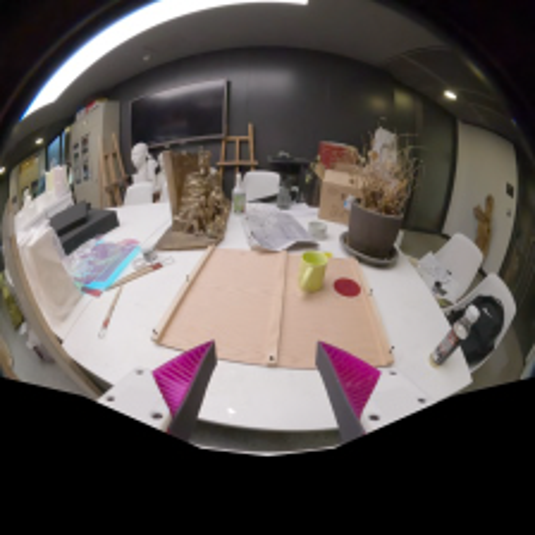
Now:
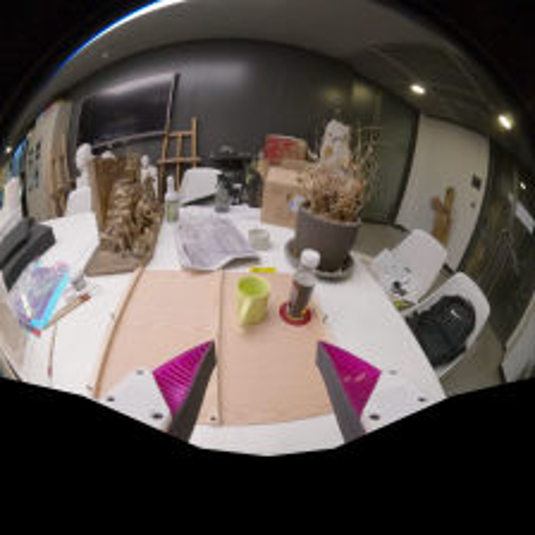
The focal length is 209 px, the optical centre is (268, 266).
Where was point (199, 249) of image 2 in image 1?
[265, 235]
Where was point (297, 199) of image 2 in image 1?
[350, 198]
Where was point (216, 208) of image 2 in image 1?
[278, 205]
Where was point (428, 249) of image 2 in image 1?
[467, 252]
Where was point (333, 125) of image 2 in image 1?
[380, 132]
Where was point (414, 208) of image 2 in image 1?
[459, 218]
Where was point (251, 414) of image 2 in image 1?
[305, 359]
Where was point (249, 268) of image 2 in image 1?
[309, 252]
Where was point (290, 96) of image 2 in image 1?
[338, 104]
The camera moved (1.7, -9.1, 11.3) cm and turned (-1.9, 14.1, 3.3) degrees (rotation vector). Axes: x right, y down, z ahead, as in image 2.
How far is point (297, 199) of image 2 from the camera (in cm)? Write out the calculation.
In image 1: (350, 198)
Lens distortion: too large to triangulate
Depth by eye ≈ 90.9 cm
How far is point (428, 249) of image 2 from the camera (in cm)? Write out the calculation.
In image 1: (467, 252)
Lens distortion: too large to triangulate
Depth by eye ≈ 113.8 cm
